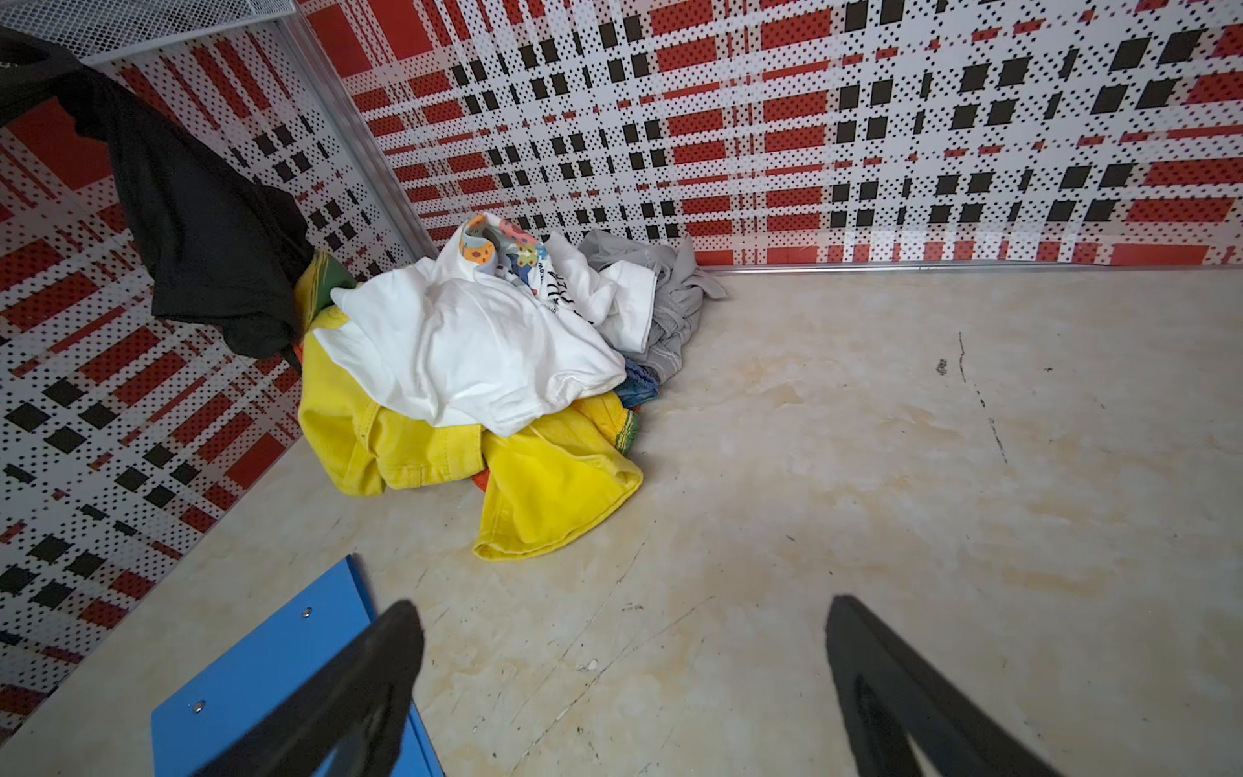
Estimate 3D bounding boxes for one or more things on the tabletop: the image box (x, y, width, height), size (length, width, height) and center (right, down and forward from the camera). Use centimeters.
yellow shirt: [298, 330, 344, 230]; [26.3, 10.7, 15.5]; [-12.6, 5.2, 36.9] cm

